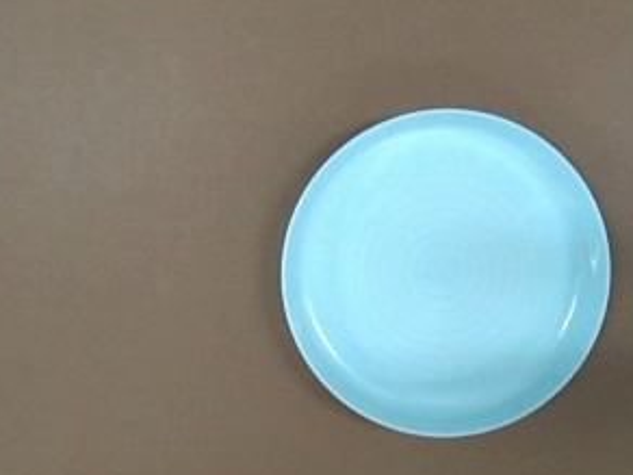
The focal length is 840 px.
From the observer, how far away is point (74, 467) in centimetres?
50.2

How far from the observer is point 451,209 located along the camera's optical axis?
485mm

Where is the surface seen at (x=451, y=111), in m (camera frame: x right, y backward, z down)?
(0.076, -0.467, -0.070)

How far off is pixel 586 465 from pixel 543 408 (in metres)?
0.044

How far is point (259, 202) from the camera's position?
0.490m

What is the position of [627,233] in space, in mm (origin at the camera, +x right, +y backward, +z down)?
(183, -489, -3)

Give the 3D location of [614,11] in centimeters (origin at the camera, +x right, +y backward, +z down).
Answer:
(17.2, -48.0, -13.0)

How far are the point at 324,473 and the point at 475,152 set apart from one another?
20.9cm

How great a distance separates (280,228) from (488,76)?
0.149 meters

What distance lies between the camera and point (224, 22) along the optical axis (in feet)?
1.584

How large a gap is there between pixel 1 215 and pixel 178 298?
0.373ft

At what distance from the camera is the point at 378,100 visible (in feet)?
1.591

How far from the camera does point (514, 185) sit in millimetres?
483

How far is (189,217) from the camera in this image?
491 millimetres

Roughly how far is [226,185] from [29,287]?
130 mm

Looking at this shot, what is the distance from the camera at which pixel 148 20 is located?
0.483 meters

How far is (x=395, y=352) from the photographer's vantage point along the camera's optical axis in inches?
19.29

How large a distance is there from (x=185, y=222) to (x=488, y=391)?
20.3 centimetres
